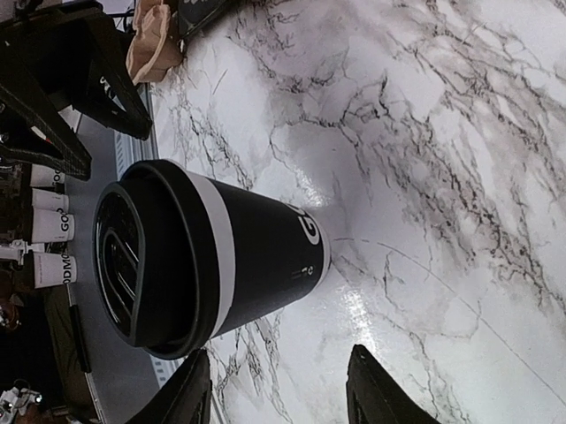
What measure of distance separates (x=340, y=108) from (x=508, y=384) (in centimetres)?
20.2

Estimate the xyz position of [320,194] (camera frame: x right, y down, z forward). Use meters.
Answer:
(0.030, -0.010, 0.201)

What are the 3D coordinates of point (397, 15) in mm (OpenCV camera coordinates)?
(83, -133, 168)

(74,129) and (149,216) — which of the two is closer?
(149,216)

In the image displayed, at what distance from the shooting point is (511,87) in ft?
0.409

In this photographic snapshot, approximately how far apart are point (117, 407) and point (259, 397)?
0.419 m

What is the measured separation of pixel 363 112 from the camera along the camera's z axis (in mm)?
184

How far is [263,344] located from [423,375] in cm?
12.3

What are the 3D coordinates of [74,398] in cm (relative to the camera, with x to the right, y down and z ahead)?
(-62.2, 58.5, 67.4)

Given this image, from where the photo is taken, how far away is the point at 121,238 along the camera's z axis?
0.115 meters

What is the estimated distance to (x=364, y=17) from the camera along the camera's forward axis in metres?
0.184

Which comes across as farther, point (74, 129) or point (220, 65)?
point (74, 129)

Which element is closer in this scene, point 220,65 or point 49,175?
point 220,65

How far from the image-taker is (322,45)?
8.10 inches

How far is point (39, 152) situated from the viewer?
121 mm

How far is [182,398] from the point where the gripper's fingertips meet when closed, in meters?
0.038

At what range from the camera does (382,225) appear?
173 mm

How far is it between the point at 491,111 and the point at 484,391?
6.18 inches

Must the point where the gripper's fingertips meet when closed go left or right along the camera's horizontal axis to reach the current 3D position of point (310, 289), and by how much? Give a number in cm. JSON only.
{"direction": "right", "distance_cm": 2.0}

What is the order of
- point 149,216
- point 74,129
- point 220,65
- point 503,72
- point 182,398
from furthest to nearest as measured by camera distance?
point 74,129
point 220,65
point 503,72
point 149,216
point 182,398

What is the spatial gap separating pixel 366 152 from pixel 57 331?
1017mm

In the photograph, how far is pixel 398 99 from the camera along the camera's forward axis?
169mm

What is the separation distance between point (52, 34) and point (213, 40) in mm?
210

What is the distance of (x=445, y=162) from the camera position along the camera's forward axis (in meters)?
0.151

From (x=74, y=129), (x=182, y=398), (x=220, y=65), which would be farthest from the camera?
(x=74, y=129)

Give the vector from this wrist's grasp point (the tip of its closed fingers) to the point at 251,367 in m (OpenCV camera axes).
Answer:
(-0.021, 0.079, 0.136)

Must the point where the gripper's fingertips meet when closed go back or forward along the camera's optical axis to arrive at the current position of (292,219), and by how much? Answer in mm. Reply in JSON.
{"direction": "forward", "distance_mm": 69}
